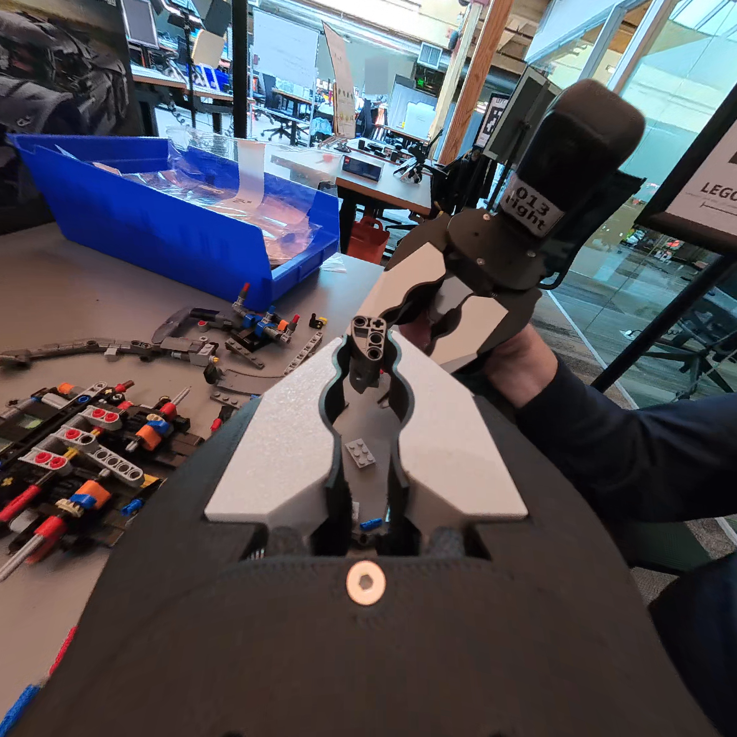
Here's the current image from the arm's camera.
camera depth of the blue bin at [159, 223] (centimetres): 32.0
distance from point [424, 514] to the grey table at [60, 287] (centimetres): 41.8
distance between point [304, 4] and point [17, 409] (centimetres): 708.9
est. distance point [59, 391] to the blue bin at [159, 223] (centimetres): 20.3
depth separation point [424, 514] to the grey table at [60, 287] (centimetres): 24.2
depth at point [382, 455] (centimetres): 25.7
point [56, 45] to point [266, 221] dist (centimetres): 28.2
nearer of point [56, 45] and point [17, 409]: point [17, 409]
